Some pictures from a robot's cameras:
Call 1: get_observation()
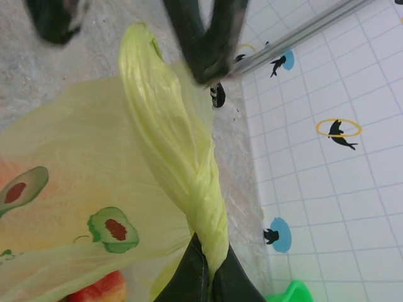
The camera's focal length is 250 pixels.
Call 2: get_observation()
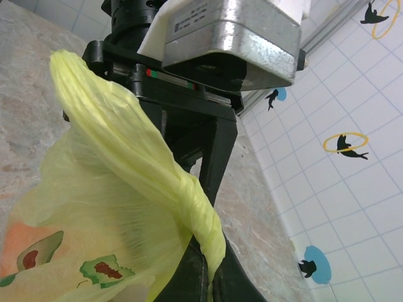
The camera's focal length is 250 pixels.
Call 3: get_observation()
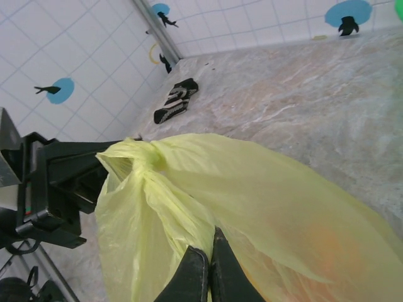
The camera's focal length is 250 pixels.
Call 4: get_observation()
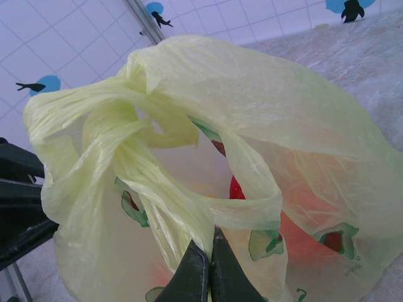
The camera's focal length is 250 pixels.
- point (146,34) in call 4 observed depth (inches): 32
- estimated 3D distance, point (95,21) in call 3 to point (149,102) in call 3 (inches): 11
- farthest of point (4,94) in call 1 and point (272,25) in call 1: point (272,25) in call 1
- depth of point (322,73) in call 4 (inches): 17
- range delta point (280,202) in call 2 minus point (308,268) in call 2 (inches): 4
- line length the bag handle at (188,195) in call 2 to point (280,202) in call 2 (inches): 28
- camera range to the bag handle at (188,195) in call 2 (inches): 3
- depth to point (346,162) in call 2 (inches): 24
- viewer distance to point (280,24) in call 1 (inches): 29
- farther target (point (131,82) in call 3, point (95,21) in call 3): point (131,82) in call 3
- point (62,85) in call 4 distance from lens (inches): 26
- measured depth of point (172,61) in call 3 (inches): 36
